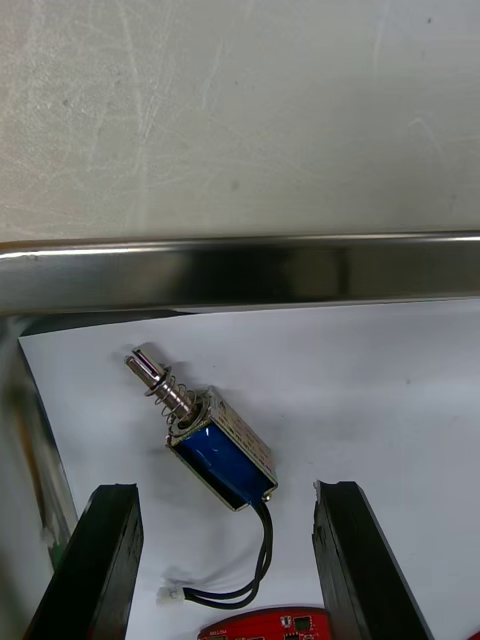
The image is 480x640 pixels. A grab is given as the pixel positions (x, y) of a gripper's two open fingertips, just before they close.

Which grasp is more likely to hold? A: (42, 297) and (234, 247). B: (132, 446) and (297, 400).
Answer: B

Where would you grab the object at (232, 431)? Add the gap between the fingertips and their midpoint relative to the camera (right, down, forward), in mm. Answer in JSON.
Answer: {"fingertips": [[179, 489], [307, 440]], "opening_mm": 40, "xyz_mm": [3, 45, 114]}

